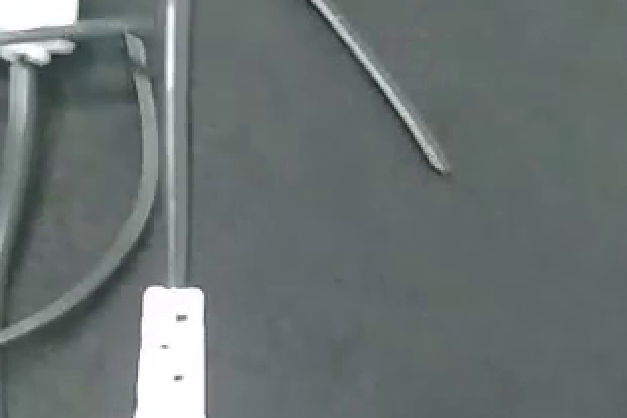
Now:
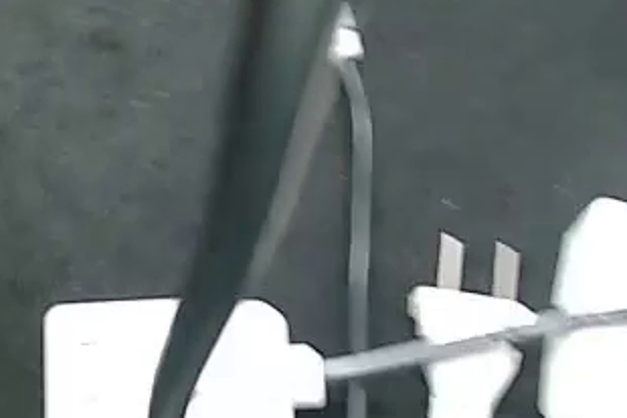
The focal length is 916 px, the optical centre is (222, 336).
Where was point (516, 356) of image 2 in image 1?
out of view
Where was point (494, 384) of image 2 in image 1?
out of view
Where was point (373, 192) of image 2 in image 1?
out of view
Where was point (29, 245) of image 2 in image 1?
out of view
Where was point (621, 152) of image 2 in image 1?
out of view
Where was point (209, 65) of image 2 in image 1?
out of view
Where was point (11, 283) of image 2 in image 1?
out of view
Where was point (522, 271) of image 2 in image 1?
out of view
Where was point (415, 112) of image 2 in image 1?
out of view
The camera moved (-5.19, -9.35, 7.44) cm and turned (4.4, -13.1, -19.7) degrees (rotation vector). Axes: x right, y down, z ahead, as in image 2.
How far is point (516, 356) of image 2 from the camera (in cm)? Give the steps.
In image 1: out of view, so can't triangulate
Depth by eye ≈ 21.0 cm
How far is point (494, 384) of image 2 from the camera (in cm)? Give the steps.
In image 1: out of view, so can't triangulate
Depth by eye ≈ 20.2 cm
